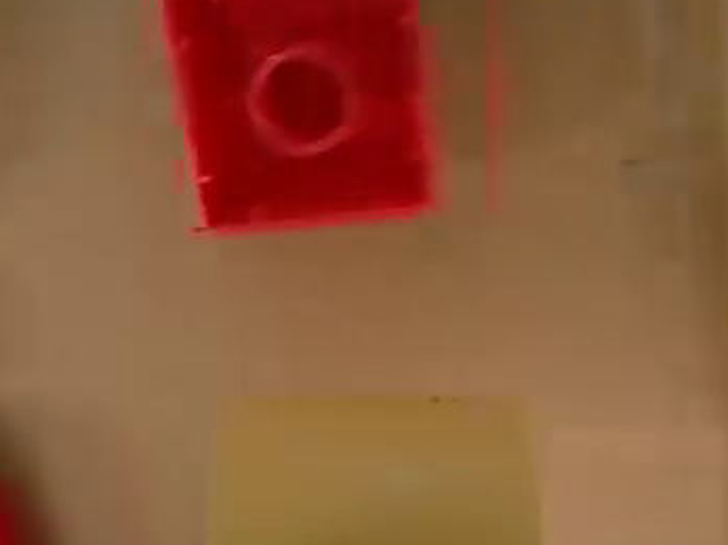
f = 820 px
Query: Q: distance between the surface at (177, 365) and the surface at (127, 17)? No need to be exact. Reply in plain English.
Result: ~2 inches
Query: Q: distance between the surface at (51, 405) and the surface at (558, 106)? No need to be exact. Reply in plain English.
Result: ~4 inches
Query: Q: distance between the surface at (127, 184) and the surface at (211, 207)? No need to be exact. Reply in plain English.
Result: ~1 inch
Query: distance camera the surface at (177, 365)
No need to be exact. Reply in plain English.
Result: I'd estimate 6 inches.
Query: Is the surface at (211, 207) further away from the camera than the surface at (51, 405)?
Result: no
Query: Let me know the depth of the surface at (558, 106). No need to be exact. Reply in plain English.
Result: It's roughly 5 inches from the lens.
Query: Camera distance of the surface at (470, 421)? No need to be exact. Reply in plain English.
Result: It's about 3 inches away.
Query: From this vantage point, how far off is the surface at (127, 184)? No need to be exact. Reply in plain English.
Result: Around 5 inches.
